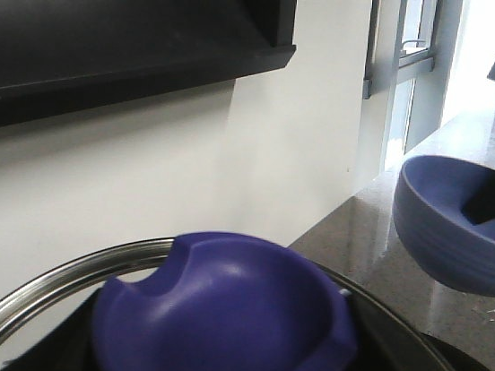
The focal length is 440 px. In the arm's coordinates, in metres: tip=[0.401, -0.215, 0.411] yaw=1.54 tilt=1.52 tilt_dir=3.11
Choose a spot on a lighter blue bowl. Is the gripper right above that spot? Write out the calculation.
Lighter blue bowl: pixel (466, 255)
Going straight down, the gripper lands at: (225, 322)
Error right in the image ≈ 0.169 m
Error up in the image ≈ 0.178 m
Image right, in the arm's axes = (cos(yaw), sin(yaw)) = (cos(1.54), sin(1.54)) = (0.031, 1.000)
Image up, in the arm's axes = (-sin(yaw), cos(yaw)) = (-1.000, 0.031)
Move = error right × image right + error up × image up = 0.169 × (0.031, 1.000) + 0.178 × (-1.000, 0.031) = (-0.173, 0.175) m
Target = tip + move = (0.401, -0.215) + (-0.173, 0.175) = (0.228, -0.040) m
Length of the move = √((-0.173)² + 0.175²) = 0.246 m
Lined up (within 0.02 m)? 0.246 ≥ 0.02, so no
